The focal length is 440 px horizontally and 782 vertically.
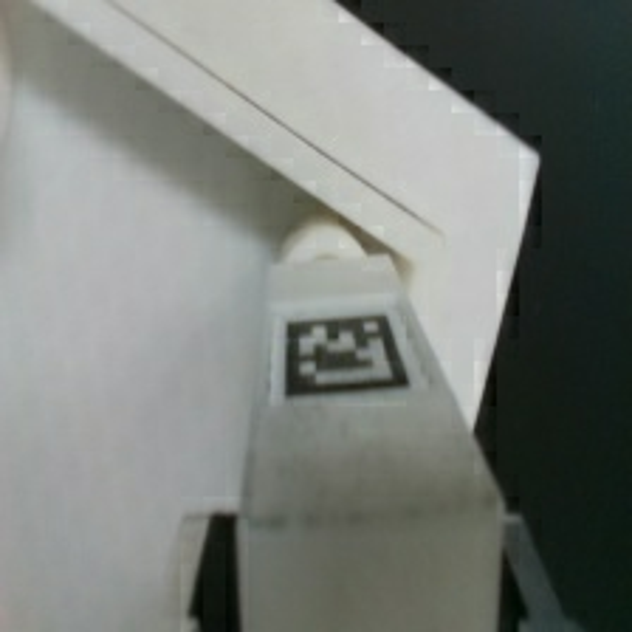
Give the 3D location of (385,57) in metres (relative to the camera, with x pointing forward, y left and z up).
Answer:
(0.114, -0.017, 0.037)

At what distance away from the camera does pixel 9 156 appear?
0.445 ft

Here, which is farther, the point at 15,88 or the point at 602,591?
the point at 602,591

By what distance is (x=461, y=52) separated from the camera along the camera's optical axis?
14.4 centimetres

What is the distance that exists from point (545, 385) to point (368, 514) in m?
0.123

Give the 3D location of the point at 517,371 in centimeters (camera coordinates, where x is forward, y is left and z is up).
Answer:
(15.8, -7.0, -1.2)

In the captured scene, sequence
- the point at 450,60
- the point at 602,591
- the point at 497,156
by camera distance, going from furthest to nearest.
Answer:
the point at 602,591 > the point at 450,60 > the point at 497,156

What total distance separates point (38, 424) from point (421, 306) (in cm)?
12.5

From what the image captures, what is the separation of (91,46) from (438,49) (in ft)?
0.349

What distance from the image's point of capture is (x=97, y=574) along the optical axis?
0.507ft

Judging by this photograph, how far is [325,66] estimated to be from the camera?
4.47 inches

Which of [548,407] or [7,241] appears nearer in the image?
[7,241]

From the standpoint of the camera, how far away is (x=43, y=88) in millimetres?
134

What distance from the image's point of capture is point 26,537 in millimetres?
151

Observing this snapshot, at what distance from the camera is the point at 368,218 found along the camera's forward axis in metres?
0.119

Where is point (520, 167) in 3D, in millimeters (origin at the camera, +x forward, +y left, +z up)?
(121, -54, 22)

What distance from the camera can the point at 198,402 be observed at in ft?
0.490

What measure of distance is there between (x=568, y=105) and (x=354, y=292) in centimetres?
9.4

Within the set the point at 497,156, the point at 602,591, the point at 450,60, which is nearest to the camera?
the point at 497,156

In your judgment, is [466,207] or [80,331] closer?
[466,207]

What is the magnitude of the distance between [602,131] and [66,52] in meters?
0.171

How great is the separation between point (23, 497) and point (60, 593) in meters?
0.023

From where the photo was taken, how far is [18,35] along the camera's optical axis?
0.132m
